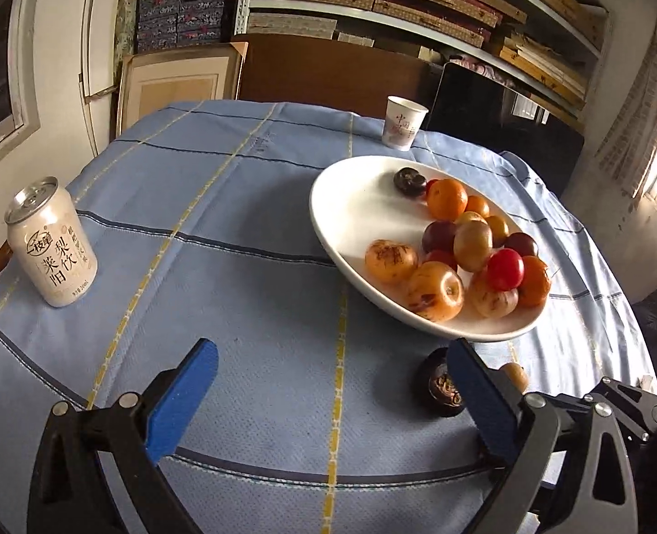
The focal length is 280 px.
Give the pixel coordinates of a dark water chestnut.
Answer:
[441,390]

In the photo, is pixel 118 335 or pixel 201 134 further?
pixel 201 134

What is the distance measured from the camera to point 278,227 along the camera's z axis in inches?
10.17

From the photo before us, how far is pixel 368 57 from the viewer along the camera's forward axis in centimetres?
96.8

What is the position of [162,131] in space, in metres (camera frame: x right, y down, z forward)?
(-0.274, -0.221, 0.365)

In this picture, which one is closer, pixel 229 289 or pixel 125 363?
pixel 125 363

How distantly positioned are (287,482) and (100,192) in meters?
0.340

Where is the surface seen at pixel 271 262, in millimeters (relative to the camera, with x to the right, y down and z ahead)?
(-47, -4, 228)

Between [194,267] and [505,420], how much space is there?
0.222 meters

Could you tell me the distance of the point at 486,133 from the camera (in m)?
1.069

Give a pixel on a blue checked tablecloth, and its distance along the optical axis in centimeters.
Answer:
[245,237], 24.2 centimeters

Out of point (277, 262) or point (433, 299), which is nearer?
point (433, 299)

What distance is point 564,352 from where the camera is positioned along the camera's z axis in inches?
8.28

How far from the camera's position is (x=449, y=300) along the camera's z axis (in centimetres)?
17.9

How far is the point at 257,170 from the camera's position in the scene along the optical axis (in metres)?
0.322

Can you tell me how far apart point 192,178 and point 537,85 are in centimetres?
162.6

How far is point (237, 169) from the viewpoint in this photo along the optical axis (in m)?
0.316

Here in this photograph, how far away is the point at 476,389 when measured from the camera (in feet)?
0.269

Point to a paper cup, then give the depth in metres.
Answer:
(403, 123), 0.412 metres

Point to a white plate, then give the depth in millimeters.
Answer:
[354, 200], 290 millimeters

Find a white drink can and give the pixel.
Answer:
(53, 241)

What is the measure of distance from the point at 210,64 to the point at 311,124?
0.907 metres
